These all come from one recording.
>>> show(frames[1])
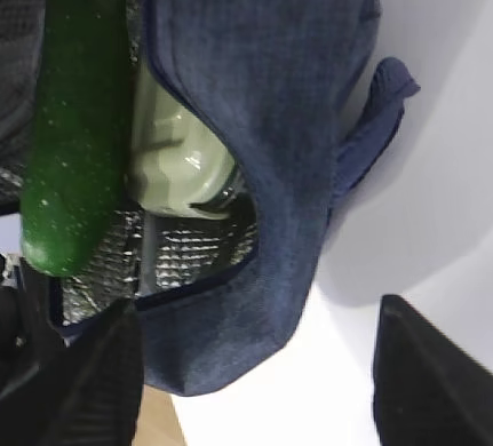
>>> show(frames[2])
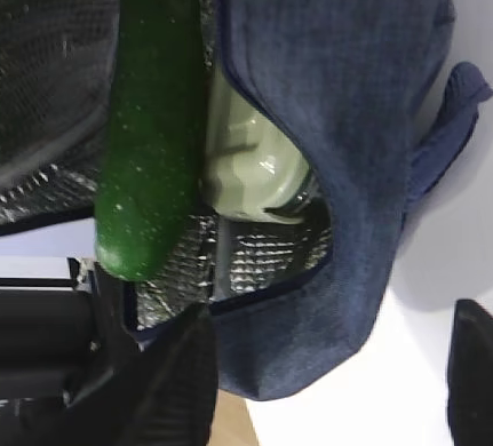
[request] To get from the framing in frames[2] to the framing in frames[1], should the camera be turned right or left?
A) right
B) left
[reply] A
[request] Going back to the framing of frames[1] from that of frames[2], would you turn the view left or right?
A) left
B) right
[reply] B
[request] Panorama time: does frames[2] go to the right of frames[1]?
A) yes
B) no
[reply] B
